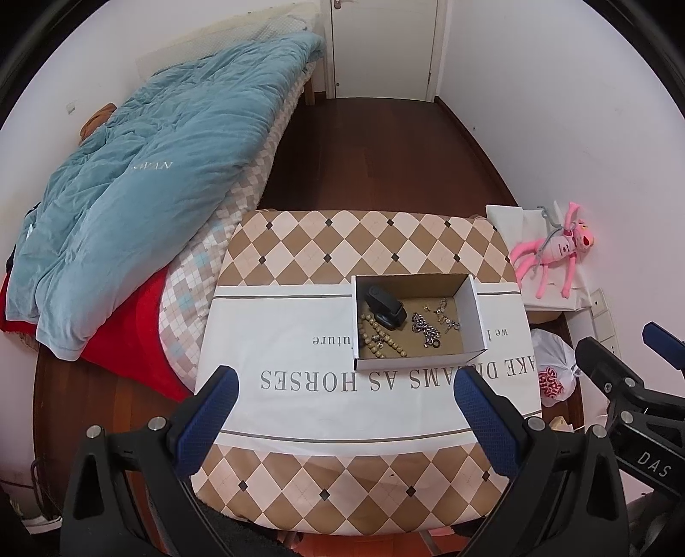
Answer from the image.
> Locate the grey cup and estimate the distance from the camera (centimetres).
I'd need a view that shows the grey cup, and this one doesn't.
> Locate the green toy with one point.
I can't find the green toy in this picture.
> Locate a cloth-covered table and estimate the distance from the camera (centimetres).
(299,411), 34.5 cm
